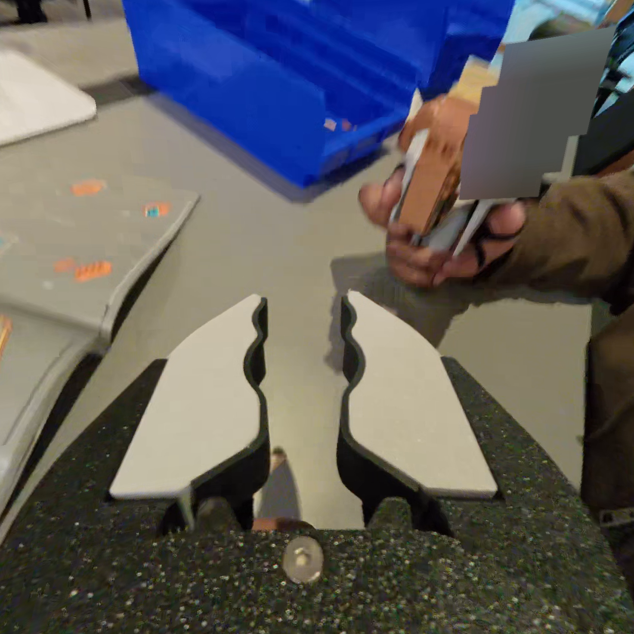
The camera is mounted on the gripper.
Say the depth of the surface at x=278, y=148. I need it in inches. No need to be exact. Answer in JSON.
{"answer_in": 15}
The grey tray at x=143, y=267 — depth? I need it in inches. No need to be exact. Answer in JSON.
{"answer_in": 10}
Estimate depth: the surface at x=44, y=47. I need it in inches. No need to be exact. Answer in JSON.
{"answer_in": 16}
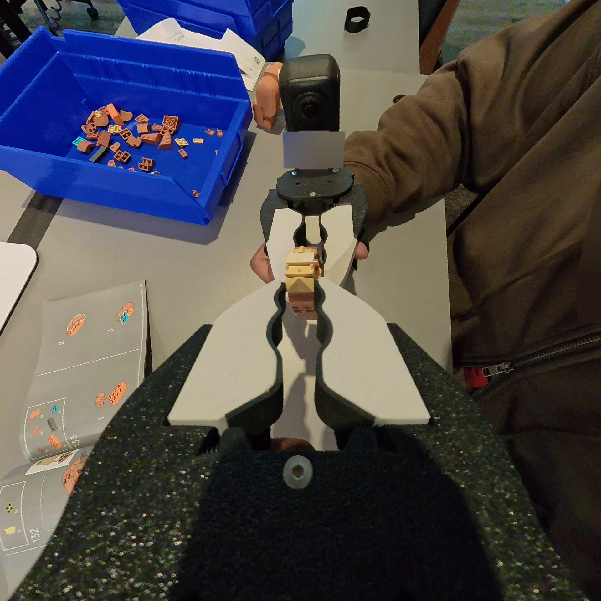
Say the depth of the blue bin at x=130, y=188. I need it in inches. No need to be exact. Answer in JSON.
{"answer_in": 12}
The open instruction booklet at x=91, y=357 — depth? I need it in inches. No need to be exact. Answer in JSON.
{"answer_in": 12}
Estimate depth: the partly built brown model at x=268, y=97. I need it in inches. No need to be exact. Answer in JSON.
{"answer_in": 15}
